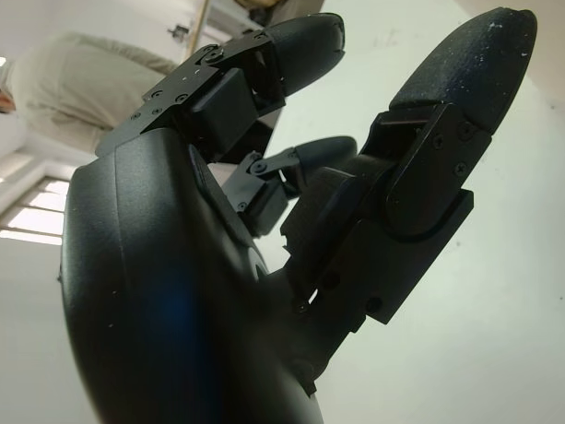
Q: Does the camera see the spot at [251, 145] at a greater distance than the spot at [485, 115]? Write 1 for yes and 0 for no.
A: 1
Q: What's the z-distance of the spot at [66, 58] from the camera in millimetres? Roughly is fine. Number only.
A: 708
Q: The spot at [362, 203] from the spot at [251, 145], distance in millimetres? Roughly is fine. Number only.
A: 1133
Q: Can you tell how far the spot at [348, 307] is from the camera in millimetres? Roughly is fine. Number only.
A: 67
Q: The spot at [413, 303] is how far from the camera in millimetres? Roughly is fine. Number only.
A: 235
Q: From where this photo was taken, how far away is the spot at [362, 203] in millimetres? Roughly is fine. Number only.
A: 65
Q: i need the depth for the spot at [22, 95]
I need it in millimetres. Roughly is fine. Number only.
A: 724
